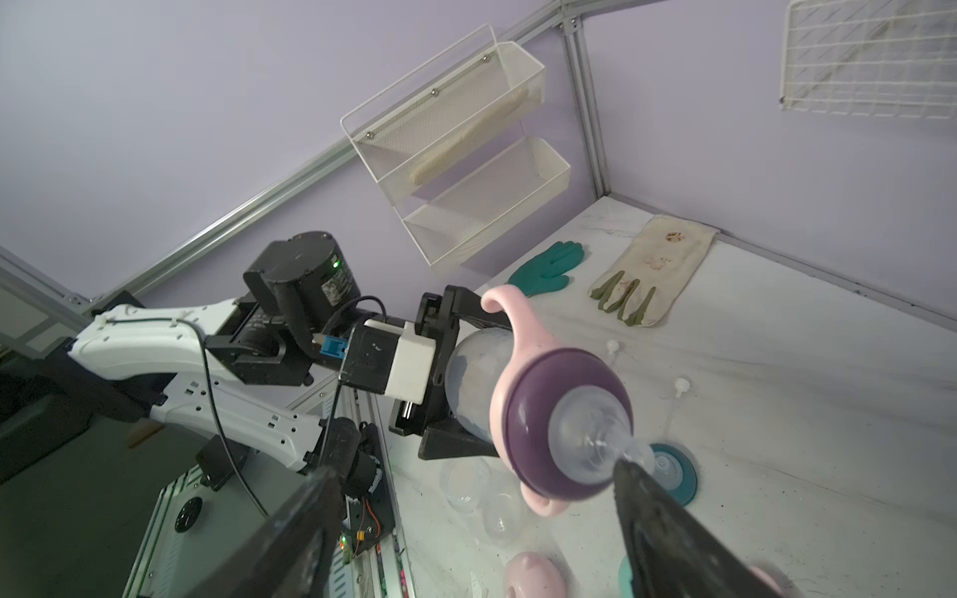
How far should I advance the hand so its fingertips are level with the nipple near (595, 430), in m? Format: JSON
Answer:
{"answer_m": 0.038}
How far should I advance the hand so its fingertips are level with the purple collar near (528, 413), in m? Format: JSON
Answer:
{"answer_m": 0.045}
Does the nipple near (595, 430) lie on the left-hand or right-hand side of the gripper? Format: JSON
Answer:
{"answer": "right"}
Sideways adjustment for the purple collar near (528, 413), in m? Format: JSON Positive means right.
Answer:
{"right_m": 0.023}
